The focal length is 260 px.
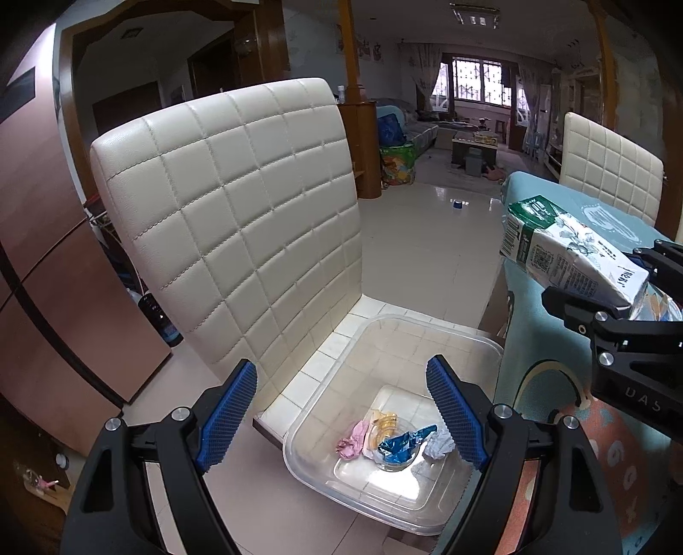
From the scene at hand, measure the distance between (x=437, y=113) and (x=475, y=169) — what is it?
3024 mm

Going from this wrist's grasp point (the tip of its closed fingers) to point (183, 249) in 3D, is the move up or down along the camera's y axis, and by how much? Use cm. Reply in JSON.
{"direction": "up", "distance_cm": 7.8}

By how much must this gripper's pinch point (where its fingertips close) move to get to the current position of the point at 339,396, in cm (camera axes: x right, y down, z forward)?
(-0.3, 11.3, 21.4)

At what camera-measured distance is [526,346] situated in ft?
0.579

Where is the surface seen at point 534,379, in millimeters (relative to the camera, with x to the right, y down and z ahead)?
(141, 65, 146)

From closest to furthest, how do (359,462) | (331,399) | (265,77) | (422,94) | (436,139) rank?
(331,399) < (359,462) < (265,77) < (436,139) < (422,94)

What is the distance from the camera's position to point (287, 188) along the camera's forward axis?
0.360m

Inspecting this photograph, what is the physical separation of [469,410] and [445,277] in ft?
4.694

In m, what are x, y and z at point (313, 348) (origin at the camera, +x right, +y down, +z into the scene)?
(-0.060, 0.124, 0.547)

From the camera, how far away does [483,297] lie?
4.086 feet

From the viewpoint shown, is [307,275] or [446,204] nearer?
[307,275]

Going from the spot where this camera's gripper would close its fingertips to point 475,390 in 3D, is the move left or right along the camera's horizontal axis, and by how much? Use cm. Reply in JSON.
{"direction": "right", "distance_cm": 4.9}

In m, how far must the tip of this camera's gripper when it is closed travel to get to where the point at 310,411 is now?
0.196

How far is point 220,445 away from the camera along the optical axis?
69 mm

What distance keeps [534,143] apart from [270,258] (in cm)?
569.9

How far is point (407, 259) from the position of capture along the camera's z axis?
1536 millimetres

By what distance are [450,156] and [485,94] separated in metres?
2.617

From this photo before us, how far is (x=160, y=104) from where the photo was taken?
2.383 meters

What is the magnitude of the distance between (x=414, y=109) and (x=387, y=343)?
592.2cm

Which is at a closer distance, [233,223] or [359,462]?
[233,223]

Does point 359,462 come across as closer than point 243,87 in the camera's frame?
Yes

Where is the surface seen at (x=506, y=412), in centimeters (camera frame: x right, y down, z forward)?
(5.4, 4.0, 6.6)

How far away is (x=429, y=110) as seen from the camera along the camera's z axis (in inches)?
177.70

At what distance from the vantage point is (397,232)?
1.774 m

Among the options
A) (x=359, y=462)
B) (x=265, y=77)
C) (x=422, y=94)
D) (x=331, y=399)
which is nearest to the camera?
(x=331, y=399)

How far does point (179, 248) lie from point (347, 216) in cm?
32.1

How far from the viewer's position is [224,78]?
2.056 metres
